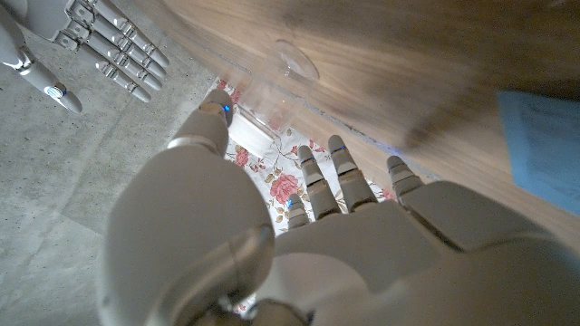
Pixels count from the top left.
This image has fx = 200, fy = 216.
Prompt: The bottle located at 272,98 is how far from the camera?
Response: 0.157 metres.

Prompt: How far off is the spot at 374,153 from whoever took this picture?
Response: 0.252 metres.

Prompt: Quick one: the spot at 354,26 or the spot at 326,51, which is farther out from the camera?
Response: The spot at 326,51.

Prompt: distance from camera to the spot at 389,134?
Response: 0.173 metres.

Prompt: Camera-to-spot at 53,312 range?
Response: 0.909 metres.

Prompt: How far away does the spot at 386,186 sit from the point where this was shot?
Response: 0.393 metres.

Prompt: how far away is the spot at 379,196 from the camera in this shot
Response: 0.449 metres.

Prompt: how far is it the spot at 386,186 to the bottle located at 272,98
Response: 0.325 metres.

